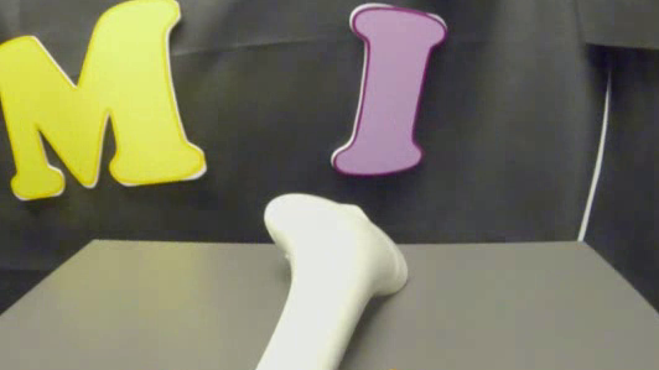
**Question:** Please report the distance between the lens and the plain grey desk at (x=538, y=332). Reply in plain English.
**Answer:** Estimated at 21.6 centimeters.

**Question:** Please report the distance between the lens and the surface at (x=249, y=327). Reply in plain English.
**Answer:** Estimated at 23.2 centimeters.

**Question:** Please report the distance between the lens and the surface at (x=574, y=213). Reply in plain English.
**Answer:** Estimated at 56.5 centimeters.

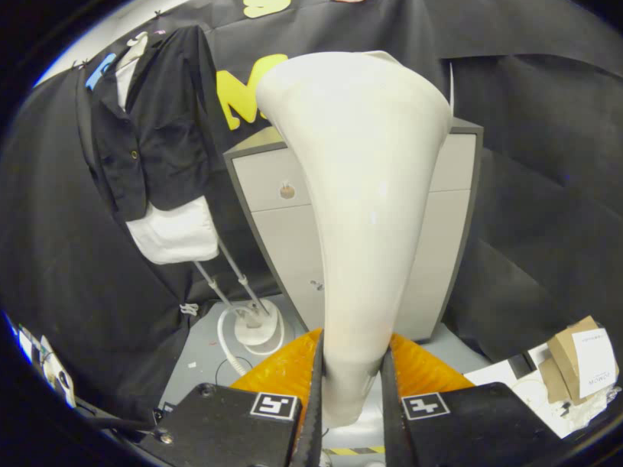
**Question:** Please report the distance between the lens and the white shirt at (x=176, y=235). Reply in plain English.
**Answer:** Estimated at 59.1 centimeters.

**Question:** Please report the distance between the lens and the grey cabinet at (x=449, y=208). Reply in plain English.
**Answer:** Estimated at 51.5 centimeters.

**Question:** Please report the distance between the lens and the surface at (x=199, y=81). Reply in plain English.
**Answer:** Estimated at 44.8 centimeters.

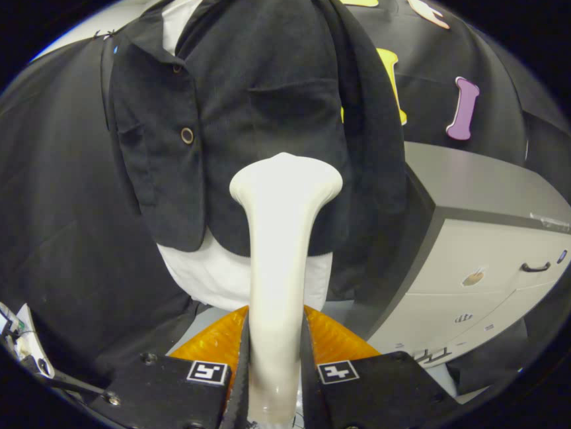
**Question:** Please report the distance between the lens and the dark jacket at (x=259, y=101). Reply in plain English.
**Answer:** Estimated at 20.3 centimeters.

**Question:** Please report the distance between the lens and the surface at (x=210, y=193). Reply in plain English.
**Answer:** Estimated at 26.6 centimeters.

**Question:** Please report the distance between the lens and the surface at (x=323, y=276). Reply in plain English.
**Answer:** Estimated at 29.2 centimeters.

